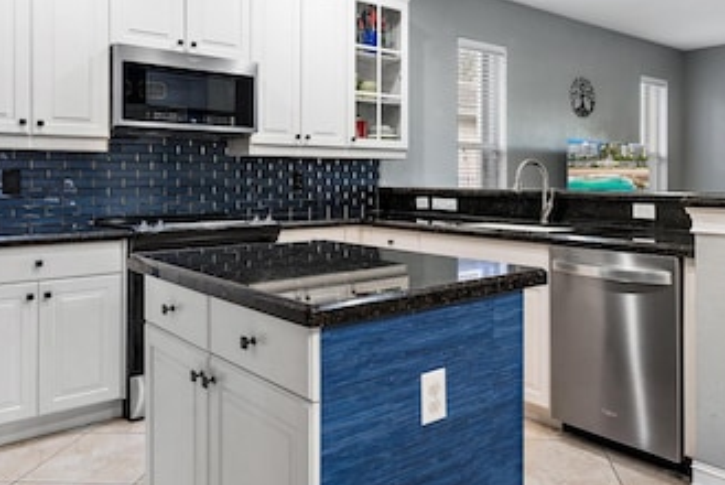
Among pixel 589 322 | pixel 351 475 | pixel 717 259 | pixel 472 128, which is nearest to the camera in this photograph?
pixel 351 475

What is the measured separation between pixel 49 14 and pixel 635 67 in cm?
615

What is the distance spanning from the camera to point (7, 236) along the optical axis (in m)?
3.18

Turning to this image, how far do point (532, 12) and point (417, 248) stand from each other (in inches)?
136

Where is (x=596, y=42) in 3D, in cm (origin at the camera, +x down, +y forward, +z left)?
(-213, 675, -250)

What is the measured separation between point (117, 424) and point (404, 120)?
2.54 metres

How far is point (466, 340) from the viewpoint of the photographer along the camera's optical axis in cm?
164

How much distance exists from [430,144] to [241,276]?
3.81m

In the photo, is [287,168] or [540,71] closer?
[287,168]

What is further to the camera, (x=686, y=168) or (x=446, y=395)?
(x=686, y=168)

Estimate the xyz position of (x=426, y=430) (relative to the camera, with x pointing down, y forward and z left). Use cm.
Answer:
(42, 157, -15)

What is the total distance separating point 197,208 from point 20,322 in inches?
48.4

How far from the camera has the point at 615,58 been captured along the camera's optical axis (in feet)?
23.0

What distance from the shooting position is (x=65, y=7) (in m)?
3.34

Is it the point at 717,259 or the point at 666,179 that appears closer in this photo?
the point at 717,259

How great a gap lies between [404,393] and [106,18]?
277cm

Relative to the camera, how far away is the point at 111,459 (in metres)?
3.02

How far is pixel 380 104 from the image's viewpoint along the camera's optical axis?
4575mm

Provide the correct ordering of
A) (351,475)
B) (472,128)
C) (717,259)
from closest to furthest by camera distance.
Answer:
(351,475)
(717,259)
(472,128)

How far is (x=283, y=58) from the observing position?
13.3 feet

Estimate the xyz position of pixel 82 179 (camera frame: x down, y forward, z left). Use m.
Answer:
(-0.35, 3.72, 1.45)

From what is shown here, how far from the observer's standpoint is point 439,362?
5.21 feet

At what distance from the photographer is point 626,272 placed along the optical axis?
2.64m
